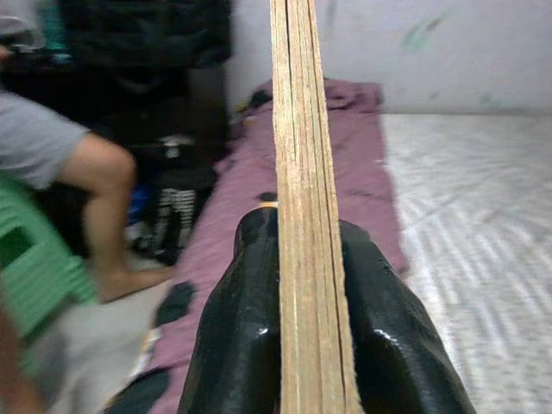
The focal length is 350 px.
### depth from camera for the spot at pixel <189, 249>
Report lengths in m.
0.700 m from the camera.

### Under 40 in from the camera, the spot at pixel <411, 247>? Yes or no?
Yes.

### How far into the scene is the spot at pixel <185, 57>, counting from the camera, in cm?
It's about 94.0 cm away.

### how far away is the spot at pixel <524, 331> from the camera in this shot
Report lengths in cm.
It's roughly 51.2 cm from the lens.

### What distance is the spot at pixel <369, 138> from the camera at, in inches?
I'd estimate 41.5 in.

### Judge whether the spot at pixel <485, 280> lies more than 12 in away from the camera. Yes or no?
Yes.

